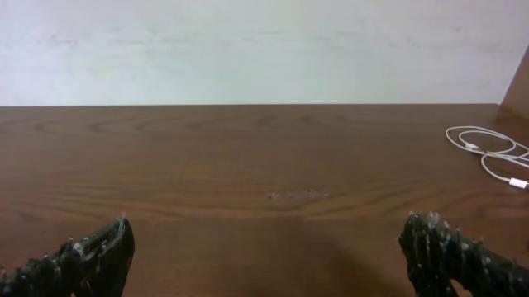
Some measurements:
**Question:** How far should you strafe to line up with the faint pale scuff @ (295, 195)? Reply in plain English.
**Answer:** My estimate is 43 mm to the right.

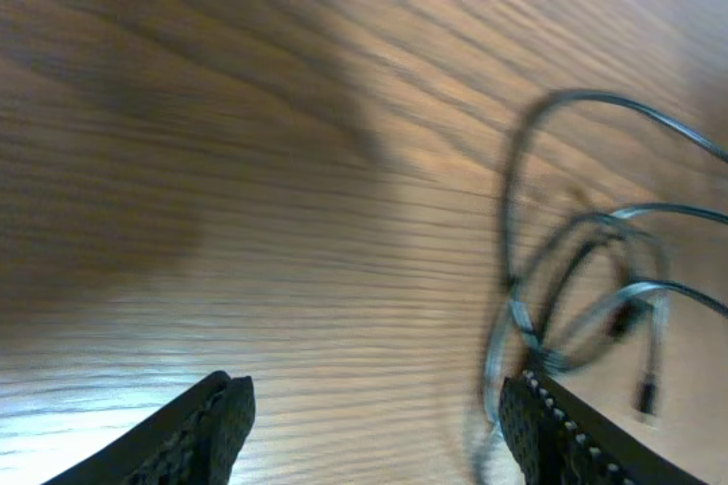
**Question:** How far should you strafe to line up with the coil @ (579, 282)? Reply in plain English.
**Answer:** My estimate is 108 mm to the right.

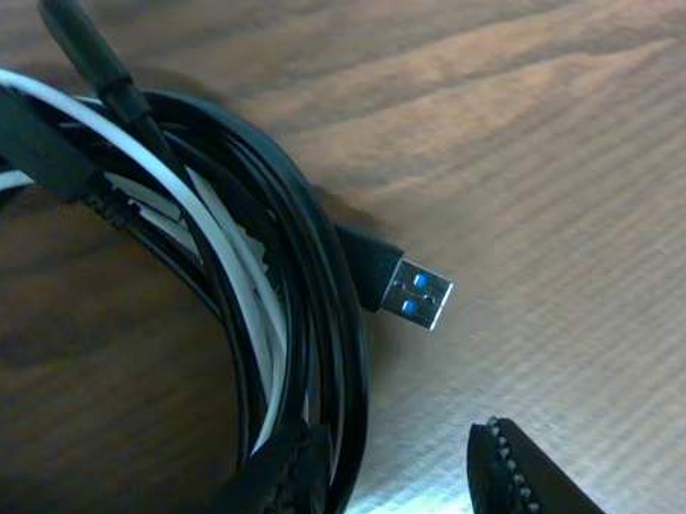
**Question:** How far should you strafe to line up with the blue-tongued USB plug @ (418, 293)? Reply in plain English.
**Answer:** My estimate is 5 mm to the right.

